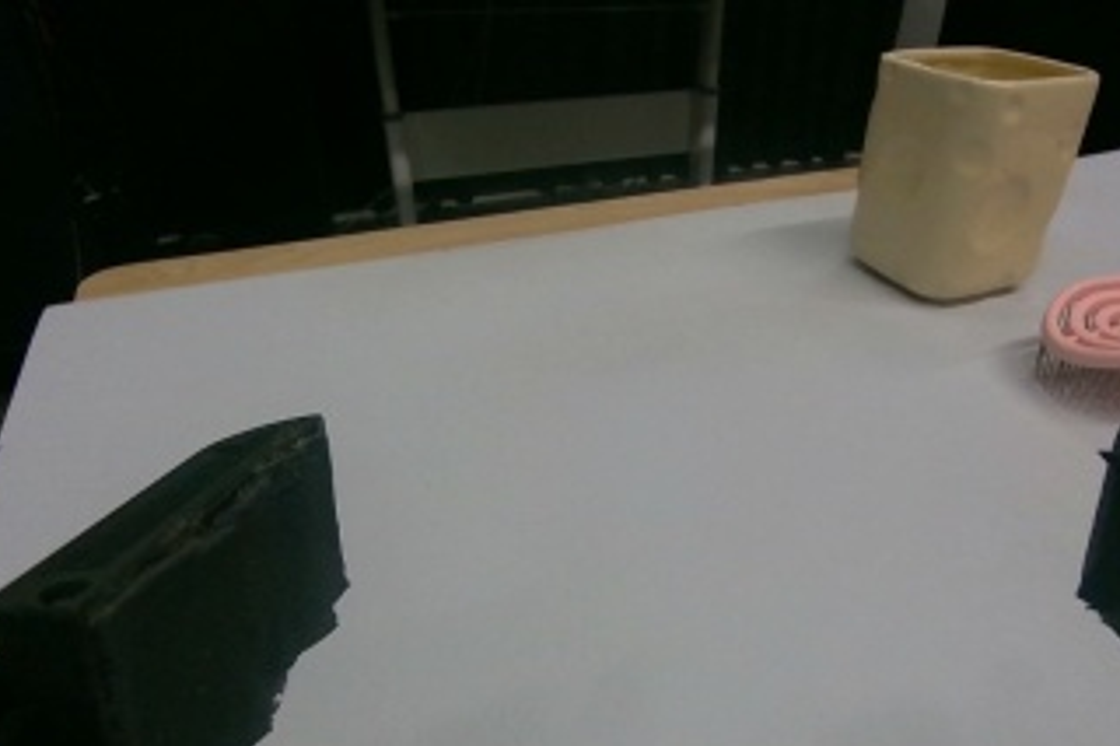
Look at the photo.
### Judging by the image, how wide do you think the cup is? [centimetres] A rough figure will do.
10

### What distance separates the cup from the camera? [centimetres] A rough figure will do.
34

